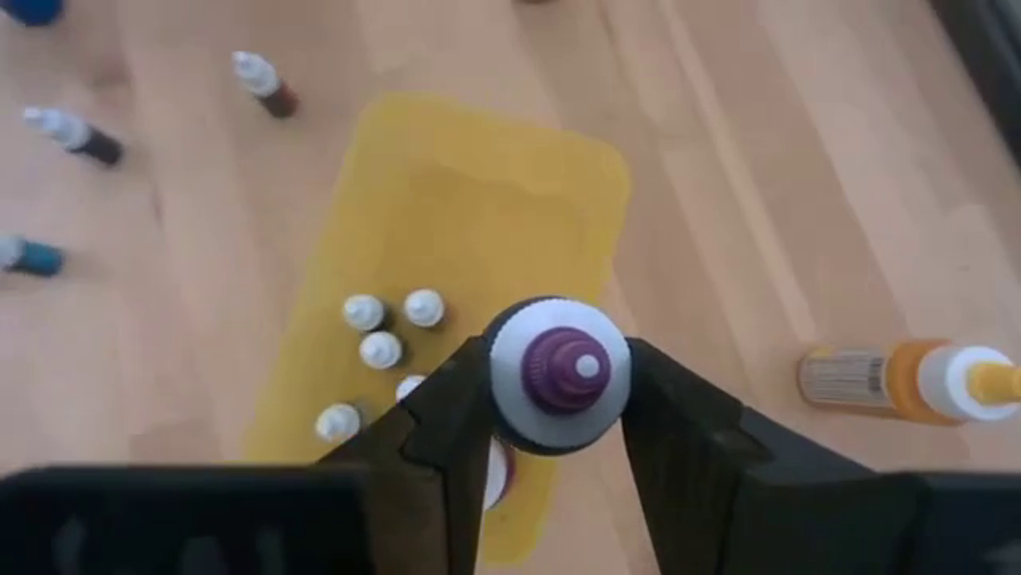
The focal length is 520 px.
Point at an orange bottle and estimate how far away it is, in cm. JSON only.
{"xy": [937, 382], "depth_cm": 18.7}
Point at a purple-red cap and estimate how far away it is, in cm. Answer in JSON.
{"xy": [565, 361], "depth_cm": 8.4}
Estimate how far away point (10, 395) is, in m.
0.282
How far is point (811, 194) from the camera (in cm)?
28.7
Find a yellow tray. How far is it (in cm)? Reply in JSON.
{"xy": [476, 214], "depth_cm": 29.0}
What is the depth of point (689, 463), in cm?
7.3
